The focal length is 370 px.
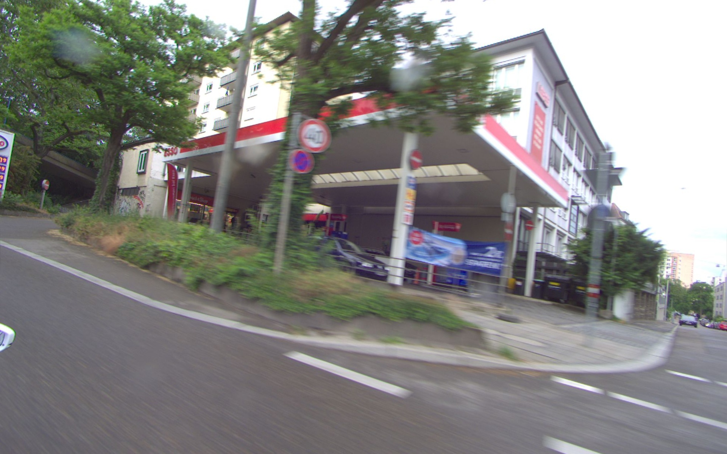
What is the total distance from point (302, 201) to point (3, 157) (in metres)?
24.5

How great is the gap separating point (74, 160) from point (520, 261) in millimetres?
44829

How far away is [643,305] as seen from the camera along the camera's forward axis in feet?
124

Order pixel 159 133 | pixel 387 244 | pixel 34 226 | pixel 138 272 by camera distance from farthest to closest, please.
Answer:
pixel 387 244, pixel 34 226, pixel 159 133, pixel 138 272

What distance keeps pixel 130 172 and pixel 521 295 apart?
34.6 meters

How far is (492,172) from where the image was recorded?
1762cm

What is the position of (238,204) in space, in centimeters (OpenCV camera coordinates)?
(-1263, -315, 3736)

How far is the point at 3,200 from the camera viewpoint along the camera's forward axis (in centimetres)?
2170

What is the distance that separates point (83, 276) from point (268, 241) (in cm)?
405

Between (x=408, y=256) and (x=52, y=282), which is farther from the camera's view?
(x=408, y=256)

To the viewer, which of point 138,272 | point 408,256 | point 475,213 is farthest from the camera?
point 475,213

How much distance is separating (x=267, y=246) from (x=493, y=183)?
48.9 feet

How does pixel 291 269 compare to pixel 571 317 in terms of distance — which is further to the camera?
pixel 571 317

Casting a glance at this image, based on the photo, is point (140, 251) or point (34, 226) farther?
point (34, 226)

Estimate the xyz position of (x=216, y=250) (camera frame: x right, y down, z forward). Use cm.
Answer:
(-354, 30, 887)

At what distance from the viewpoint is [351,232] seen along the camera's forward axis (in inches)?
1296

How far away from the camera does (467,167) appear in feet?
64.6

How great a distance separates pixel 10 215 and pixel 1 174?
7.83ft

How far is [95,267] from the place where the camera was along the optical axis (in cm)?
921

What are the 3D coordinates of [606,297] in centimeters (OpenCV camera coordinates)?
(1187, 286, 1843)

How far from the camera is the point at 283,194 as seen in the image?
774cm

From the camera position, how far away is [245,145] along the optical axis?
17.6 m

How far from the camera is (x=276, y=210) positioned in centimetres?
760
